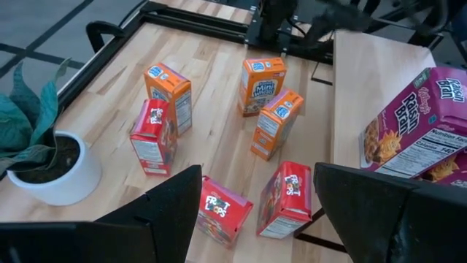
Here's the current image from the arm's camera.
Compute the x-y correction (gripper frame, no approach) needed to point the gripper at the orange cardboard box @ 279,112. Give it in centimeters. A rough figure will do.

Go 6 cm to the right and 4 cm down.

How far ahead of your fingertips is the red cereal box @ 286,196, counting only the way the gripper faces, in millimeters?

Around 156 mm to go.

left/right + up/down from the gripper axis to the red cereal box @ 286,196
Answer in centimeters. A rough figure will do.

The alignment correction needed for the red cereal box @ 286,196 in the gripper's frame is 5 cm to the right and 12 cm down.

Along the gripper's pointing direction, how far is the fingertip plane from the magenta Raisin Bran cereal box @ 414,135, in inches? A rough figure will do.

Approximately 5 in.

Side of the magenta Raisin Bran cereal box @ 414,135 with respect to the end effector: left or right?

Right, that's it.

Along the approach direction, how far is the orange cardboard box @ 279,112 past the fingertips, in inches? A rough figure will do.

11 in along the approach axis.

